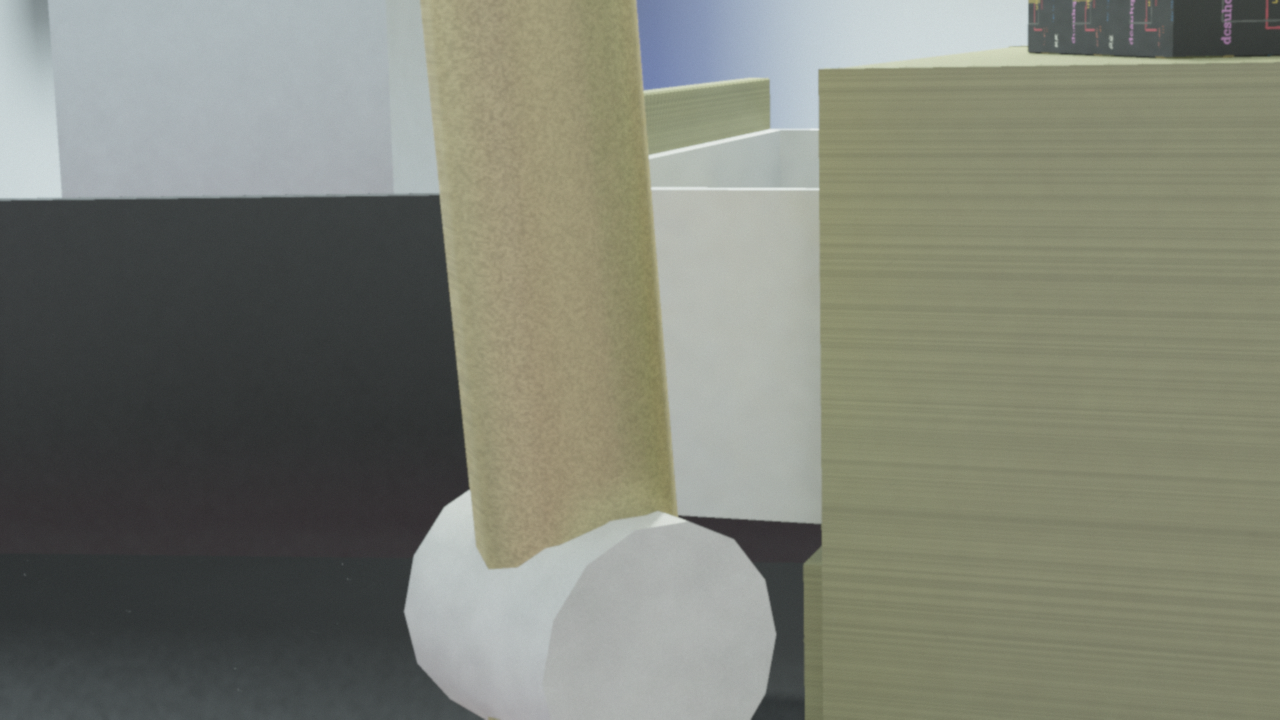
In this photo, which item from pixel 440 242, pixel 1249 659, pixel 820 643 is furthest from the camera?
pixel 440 242

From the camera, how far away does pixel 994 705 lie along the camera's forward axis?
2.309ft

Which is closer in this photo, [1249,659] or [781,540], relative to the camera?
[1249,659]

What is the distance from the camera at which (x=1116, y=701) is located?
0.690 m

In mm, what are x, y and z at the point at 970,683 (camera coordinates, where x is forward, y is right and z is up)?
(705, 116, -113)

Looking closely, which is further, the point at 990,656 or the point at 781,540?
the point at 781,540

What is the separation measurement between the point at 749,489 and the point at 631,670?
0.151 m

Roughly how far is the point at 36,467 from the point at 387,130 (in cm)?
183.8

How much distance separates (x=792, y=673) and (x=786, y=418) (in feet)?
1.365

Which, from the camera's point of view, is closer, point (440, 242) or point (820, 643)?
point (820, 643)

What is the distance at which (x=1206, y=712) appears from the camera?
2.231 feet

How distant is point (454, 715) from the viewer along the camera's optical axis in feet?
3.488

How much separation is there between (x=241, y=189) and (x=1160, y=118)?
2871mm

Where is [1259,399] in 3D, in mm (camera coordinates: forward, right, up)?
(658, 202, -13)

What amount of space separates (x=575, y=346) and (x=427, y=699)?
0.535m

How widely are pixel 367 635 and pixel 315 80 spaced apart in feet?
7.410

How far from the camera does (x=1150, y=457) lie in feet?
2.206

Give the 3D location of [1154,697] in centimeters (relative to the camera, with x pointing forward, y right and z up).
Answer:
(68.5, 17.5, -11.5)

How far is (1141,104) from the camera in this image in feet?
2.148

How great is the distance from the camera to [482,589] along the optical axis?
623 millimetres

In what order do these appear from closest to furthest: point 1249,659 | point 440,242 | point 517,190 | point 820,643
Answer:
point 517,190 < point 1249,659 < point 820,643 < point 440,242

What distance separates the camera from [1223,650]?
675 millimetres

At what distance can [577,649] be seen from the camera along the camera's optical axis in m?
0.593
